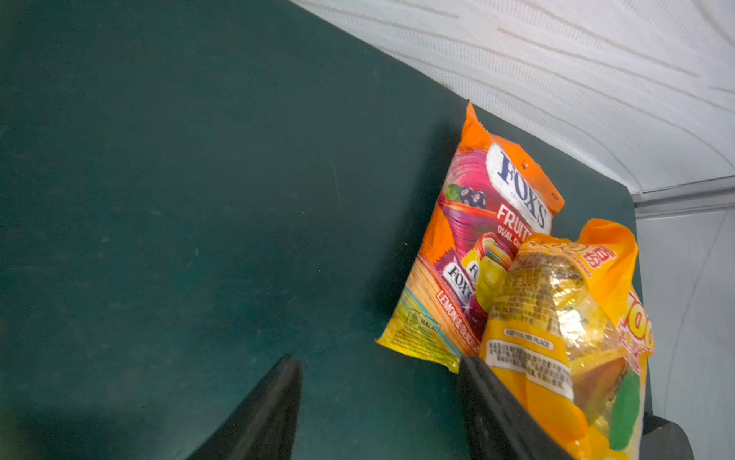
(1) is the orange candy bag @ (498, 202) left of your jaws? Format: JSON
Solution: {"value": false}
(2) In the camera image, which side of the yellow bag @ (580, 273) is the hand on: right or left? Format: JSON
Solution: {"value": "left"}
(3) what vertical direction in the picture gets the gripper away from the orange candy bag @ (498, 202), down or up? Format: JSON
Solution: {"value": "down"}
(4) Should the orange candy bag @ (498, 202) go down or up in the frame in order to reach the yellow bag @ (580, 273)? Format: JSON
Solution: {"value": "down"}
